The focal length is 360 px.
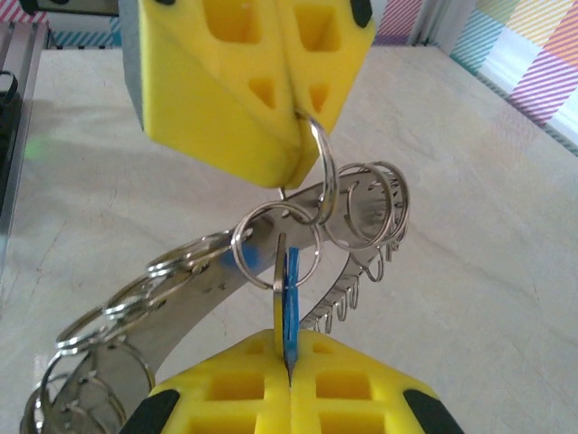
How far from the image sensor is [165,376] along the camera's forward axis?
9.52 inches

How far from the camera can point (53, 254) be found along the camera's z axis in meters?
0.290

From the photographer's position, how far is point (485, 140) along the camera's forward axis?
19.91 inches

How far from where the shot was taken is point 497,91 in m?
0.654

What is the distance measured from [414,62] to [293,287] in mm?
690

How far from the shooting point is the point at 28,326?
0.820 ft

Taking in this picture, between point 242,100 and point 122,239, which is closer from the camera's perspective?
point 242,100

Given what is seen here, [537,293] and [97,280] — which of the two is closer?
[97,280]

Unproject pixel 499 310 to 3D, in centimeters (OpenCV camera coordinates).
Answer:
(19.3, 8.3, 31.6)

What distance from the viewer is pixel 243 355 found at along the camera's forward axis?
0.252 feet

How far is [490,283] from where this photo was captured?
13.19 inches

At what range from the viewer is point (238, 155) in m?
0.071

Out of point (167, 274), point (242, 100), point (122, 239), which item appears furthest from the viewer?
point (122, 239)

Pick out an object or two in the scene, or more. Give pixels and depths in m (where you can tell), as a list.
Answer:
- blue-edged key (290, 291): 0.078 m
- keyring (322, 172)

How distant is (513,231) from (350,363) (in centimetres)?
39.6

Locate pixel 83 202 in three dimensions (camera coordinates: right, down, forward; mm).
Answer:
(-189, -15, 331)

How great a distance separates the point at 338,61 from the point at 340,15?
0.035 feet

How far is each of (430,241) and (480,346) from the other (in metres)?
0.108
